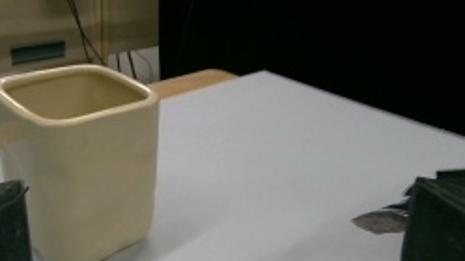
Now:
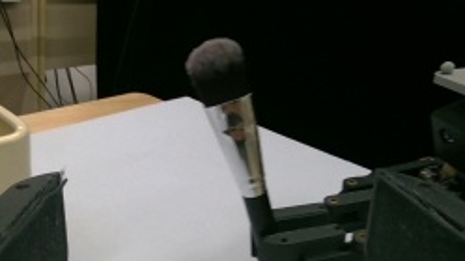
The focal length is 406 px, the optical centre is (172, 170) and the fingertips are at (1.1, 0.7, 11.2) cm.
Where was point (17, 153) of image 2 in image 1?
[151, 117]
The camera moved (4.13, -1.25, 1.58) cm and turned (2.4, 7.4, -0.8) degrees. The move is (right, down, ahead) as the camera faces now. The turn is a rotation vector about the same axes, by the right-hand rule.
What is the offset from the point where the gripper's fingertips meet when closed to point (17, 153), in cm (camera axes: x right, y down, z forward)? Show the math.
Match in image 1: (151, 117)
Lens distortion: small
Without the rotation = (151, 117) rotated by (-2.4, -7.4, 0.8) degrees = (99, 133)
Disparity in x = 99 - 17 = 82 px
Pixels from centre = 99 - 172 = -73 px
Depth = (focal length · move right - pixels from centre · move ahead) / disparity = (406 · 4.13 - (-73) · 1.58) / 82 = (1676.78 - (-115.34)) / 82 = 1792.12 / 82 = 21.9 cm
Right of the camera = (x - centre x) · depth / focal length = (17 - 172) · 21.9 / 406 = -8.4 cm
Down from the camera = (y - centre y) · depth / focal length = (153 - 170) · 21.9 / 406 = -0.9 cm
From the fingertips = (right, down, depth) - fingertips = (-8.4, -0.9, 21.9) - (1.1, 0.7, 11.2) = (-9.5, -1.6, 10.7) cm
Between the fingers? no
